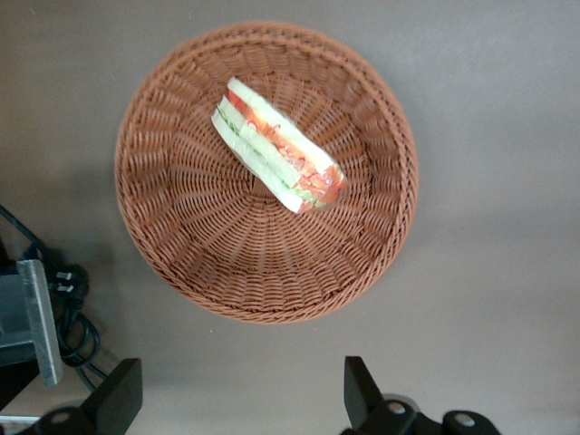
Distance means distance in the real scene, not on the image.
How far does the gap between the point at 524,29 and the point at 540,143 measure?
11.3 centimetres

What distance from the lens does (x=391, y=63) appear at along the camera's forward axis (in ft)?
1.14

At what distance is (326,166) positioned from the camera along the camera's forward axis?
0.26 meters

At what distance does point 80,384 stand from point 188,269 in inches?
11.10

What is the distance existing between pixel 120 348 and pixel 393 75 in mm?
479

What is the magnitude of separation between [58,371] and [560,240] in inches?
23.12

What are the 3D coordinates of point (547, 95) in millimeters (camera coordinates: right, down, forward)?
(256, -127, 350)

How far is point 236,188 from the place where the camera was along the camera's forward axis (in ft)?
1.24

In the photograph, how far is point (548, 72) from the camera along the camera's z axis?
34.4 cm

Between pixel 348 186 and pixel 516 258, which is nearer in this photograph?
pixel 348 186

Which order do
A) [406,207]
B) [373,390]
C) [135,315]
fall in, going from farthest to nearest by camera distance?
[135,315] → [406,207] → [373,390]

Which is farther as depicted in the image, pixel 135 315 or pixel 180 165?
pixel 135 315

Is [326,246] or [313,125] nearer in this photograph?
[313,125]

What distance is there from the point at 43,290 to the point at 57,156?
0.15 meters

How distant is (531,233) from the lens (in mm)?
395

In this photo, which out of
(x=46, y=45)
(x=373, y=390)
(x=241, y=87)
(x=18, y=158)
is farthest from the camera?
(x=18, y=158)

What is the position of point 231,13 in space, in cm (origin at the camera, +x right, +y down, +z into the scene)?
(-6.0, -20.4, 34.1)

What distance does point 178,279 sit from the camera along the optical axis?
376mm

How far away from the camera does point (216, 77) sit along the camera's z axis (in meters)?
0.34

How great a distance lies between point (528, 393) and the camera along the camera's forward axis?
464mm

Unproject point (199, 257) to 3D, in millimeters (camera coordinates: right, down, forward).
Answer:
(-106, 41, 401)

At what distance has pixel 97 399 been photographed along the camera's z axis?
10.7 centimetres

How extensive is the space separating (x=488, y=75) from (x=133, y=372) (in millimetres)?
390
